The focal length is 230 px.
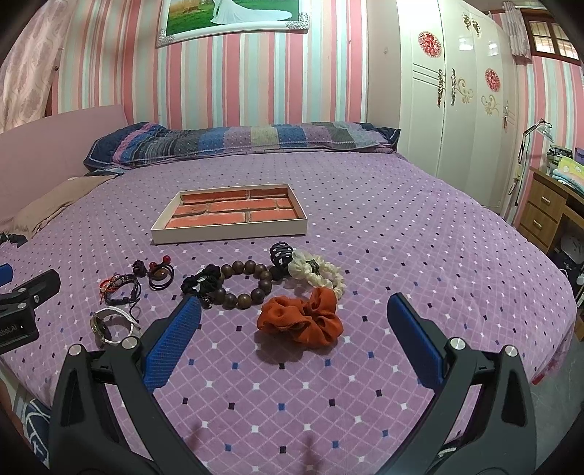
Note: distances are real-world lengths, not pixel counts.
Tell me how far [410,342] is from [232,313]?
0.808ft

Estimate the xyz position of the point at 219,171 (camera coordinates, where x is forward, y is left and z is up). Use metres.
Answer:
(0.896, 0.302, 0.255)

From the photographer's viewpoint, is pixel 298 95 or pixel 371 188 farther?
pixel 298 95

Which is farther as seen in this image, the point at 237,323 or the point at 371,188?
the point at 371,188

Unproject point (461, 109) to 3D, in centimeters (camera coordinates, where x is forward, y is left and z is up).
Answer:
(117.4, -131.1, 95.0)

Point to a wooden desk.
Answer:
(551, 208)

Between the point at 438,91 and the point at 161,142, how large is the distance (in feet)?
6.538

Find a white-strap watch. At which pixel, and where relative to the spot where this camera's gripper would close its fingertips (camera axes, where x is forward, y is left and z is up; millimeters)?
(113, 325), offset (106, 266, -101)

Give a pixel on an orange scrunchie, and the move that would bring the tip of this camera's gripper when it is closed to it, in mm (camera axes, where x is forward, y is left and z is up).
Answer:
[303,319], offset (85, -10, -51)

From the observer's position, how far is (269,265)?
373 millimetres

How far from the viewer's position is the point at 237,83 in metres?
1.570

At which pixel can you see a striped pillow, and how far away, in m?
(241,140), 1.243 m

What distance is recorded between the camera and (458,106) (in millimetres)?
1168

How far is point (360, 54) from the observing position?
1486 mm

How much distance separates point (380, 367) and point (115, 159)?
5.790 feet

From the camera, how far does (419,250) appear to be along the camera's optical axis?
0.403 metres

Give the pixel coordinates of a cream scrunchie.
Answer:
(317, 274)

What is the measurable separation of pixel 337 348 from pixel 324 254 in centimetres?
19.2

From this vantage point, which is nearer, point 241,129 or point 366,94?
point 241,129

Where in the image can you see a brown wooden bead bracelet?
(244, 283)

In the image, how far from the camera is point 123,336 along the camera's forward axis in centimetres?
22.3

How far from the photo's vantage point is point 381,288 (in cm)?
31.4

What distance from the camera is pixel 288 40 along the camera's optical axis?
4.593ft
